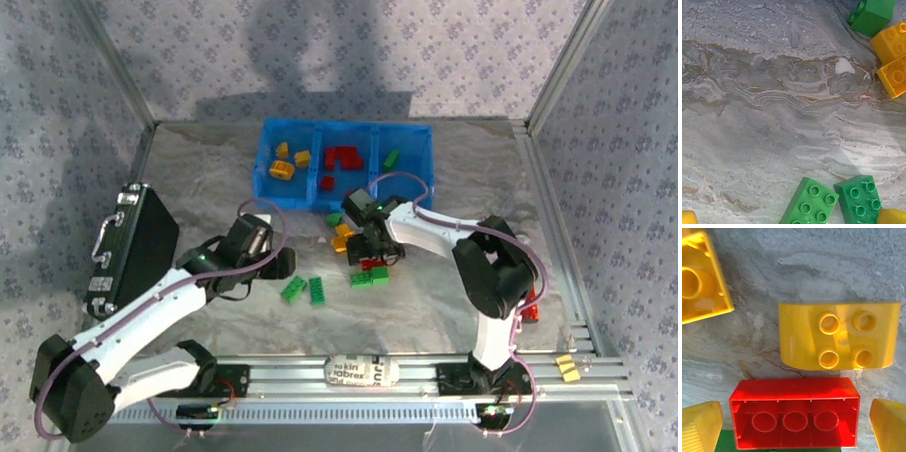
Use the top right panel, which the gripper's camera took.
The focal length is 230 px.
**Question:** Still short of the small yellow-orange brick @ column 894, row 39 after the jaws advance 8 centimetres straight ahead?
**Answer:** yes

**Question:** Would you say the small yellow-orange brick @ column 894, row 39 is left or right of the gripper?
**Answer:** right

